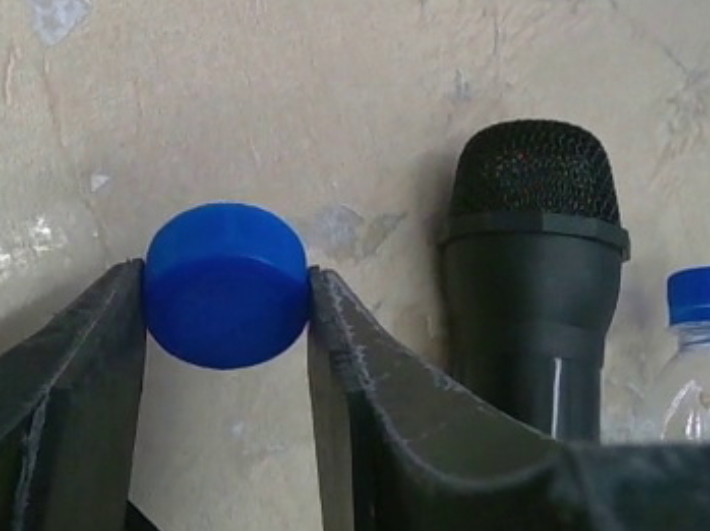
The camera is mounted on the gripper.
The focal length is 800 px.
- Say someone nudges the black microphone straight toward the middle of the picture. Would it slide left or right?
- Left
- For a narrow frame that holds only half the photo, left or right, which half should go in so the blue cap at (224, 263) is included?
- Left
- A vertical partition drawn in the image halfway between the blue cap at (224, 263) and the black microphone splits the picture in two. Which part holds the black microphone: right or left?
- Right
